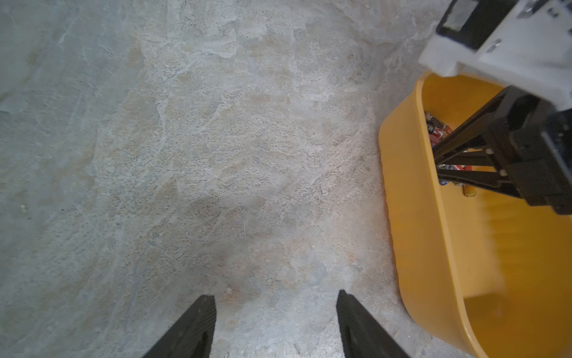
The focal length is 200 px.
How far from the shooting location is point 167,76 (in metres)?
0.189

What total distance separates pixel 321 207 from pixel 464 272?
0.567 ft

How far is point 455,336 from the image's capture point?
0.142 m

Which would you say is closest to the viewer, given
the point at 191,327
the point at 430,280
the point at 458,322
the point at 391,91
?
the point at 191,327

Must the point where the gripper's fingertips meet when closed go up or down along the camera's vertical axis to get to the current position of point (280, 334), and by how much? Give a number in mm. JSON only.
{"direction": "down", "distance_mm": 60}

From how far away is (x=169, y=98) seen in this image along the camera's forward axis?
184 mm

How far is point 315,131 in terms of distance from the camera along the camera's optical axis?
8.48 inches

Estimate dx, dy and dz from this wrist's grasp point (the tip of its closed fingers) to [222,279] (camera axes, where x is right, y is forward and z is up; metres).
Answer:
(-0.045, 0.063, -0.019)

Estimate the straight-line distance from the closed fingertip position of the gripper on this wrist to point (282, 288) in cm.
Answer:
7.8

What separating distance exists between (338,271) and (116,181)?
0.199 m

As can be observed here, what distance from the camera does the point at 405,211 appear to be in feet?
0.604

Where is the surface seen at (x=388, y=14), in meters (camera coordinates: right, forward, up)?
(0.159, 0.292, 0.233)

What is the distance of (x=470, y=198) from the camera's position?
0.242 m

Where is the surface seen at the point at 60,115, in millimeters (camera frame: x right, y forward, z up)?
(-174, 158, 52)

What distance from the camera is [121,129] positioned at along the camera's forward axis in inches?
6.59

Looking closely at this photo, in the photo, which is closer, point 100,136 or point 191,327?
point 191,327

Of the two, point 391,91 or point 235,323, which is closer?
point 235,323

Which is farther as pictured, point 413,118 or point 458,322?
point 413,118

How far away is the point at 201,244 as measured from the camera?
161mm

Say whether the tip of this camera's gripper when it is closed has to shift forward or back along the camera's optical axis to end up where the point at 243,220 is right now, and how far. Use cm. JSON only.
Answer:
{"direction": "forward", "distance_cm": 7.8}

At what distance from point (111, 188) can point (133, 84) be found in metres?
0.090

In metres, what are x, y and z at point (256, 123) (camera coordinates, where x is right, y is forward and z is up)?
(-0.023, 0.201, 0.058)

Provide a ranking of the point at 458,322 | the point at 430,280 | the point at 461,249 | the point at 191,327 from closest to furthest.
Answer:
the point at 191,327, the point at 458,322, the point at 430,280, the point at 461,249

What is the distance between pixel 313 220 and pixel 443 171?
14.2cm

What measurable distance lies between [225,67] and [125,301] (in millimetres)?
208

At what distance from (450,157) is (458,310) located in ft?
0.438

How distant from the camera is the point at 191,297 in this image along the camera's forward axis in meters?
0.150
